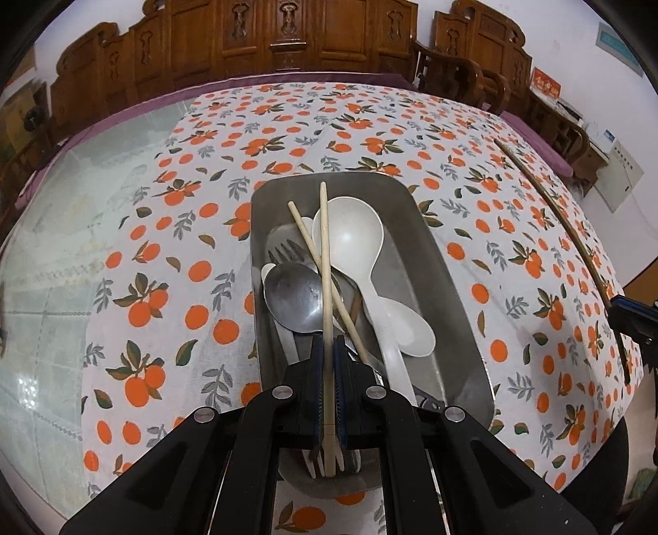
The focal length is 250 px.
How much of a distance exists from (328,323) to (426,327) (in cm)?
7.4

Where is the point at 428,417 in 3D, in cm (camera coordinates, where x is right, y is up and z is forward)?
(3.3, -4.5, 7.0)

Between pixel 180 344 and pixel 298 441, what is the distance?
146mm

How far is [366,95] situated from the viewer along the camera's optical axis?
43.0 cm

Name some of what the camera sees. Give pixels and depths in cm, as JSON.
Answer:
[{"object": "pale chopstick", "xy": [325, 255], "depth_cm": 16.0}, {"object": "steel tray", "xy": [432, 247], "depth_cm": 16.5}]

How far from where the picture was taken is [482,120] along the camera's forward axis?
46.4 cm

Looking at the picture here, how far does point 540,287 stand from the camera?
0.717 ft

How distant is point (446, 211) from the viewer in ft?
0.847

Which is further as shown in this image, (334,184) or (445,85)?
(445,85)

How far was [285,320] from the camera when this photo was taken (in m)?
0.157

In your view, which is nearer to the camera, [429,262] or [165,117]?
[429,262]

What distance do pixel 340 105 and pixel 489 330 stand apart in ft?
1.416

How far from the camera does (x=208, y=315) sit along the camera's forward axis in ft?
0.596

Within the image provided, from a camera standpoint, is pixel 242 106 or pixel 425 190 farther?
pixel 242 106

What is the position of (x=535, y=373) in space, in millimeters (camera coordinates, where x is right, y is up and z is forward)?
(198, -89, 170)

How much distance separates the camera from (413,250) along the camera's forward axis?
0.637 ft

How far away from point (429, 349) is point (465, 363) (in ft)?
0.087

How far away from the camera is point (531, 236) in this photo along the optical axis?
0.848ft
